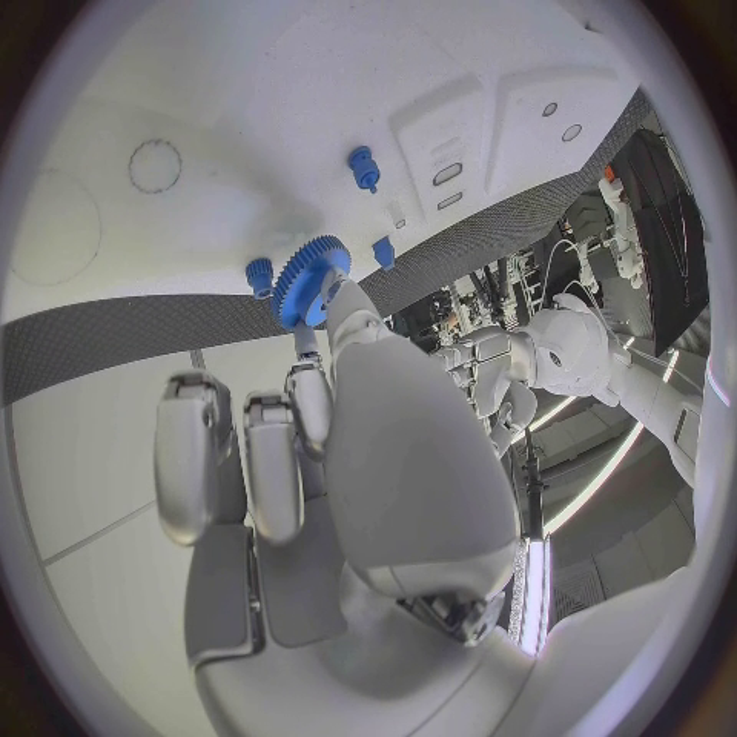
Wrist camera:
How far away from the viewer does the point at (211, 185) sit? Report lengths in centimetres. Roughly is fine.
Around 7 centimetres

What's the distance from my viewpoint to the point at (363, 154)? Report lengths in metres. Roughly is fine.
Around 0.09 metres

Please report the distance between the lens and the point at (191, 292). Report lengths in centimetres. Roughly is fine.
Around 13 centimetres

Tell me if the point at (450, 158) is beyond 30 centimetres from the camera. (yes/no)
No

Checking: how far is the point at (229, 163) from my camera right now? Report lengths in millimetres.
Around 65 millimetres

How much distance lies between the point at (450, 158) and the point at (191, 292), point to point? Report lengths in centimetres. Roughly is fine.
Around 21 centimetres

